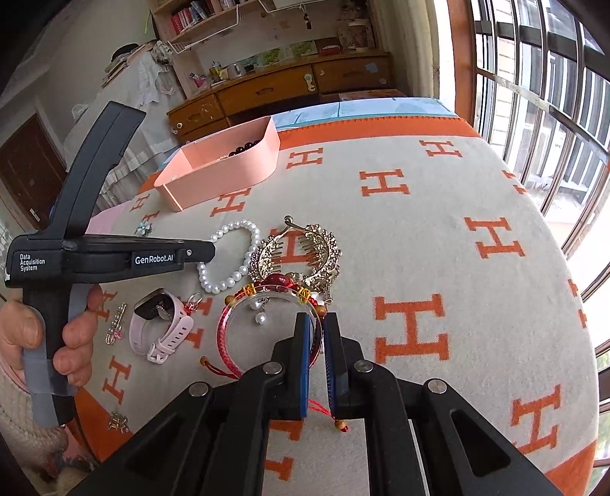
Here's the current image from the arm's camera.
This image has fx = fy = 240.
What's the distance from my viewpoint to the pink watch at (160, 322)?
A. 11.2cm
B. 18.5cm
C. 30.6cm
B.

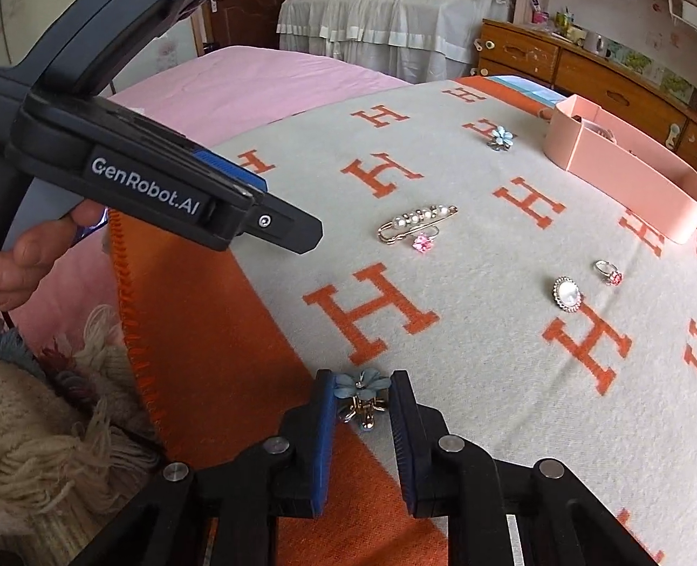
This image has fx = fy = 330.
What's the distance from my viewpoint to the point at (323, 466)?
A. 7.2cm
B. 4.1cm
A.

